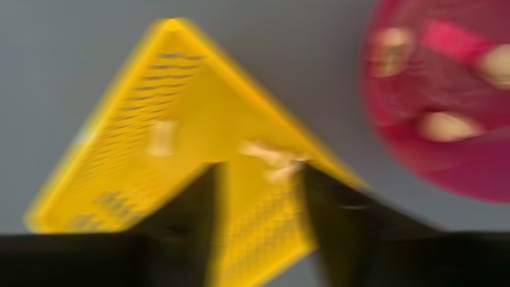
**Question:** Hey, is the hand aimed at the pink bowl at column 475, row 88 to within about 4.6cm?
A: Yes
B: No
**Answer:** B: No

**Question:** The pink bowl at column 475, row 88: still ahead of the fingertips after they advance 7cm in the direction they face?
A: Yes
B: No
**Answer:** B: No

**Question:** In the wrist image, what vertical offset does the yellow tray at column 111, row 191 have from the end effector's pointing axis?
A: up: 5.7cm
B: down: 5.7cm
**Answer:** B: down: 5.7cm

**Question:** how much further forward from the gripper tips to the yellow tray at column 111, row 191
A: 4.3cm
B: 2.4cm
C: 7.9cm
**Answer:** C: 7.9cm

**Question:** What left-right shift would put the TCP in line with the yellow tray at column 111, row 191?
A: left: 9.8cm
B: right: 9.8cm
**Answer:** A: left: 9.8cm

